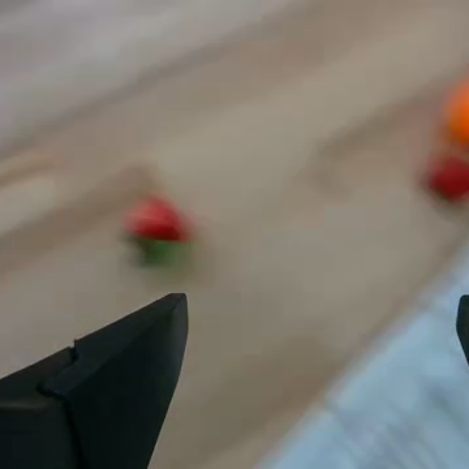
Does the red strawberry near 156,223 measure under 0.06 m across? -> yes
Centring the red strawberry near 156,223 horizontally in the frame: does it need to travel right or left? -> right
